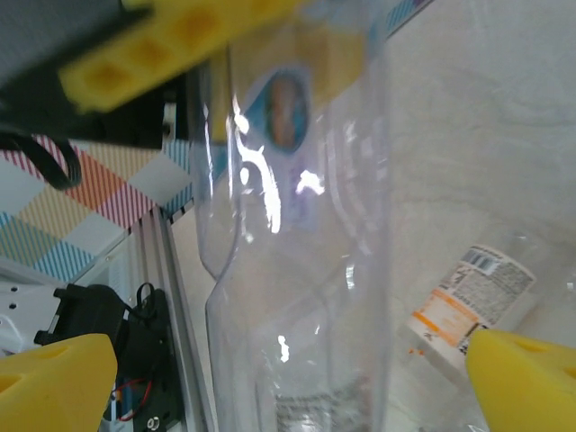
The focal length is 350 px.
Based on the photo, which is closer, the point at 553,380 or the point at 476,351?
the point at 553,380

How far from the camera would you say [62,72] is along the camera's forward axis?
0.065 m

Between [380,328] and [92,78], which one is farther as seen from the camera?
[380,328]

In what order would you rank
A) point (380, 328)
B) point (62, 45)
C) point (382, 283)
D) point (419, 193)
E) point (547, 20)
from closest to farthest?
point (62, 45) → point (380, 328) → point (382, 283) → point (419, 193) → point (547, 20)

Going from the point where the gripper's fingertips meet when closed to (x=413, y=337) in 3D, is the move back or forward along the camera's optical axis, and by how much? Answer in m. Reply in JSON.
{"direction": "forward", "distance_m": 0.162}

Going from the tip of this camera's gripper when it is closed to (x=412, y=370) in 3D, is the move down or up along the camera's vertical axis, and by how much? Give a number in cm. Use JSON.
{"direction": "down", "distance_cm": 8.2}

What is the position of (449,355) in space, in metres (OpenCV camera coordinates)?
(0.112, 0.094, 0.238)

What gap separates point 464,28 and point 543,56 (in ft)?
0.425

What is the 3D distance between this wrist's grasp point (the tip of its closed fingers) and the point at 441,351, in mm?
190

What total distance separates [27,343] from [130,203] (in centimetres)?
36.8

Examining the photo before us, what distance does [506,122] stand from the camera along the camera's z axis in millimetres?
369

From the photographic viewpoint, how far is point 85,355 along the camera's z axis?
8.1cm

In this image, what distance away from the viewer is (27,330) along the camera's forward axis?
13.28 inches

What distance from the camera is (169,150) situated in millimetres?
634

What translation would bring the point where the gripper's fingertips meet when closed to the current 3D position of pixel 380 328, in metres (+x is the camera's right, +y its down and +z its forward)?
(0.088, 0.068, 0.233)

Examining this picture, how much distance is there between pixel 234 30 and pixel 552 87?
1.381 feet

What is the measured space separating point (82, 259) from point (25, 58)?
741mm

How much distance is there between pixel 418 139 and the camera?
0.422 metres

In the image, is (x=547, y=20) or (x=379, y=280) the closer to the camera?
(x=379, y=280)

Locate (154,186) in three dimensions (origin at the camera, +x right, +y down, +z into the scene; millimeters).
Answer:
(-244, -58, 665)

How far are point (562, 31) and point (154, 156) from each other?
1.967ft

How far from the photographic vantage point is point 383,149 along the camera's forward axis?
0.444 m

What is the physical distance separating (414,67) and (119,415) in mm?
596

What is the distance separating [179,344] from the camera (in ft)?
1.447

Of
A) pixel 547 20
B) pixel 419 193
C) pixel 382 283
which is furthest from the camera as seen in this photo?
pixel 547 20

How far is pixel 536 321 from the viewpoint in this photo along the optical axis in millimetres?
265

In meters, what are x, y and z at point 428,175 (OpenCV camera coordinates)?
(0.159, -0.046, 0.387)
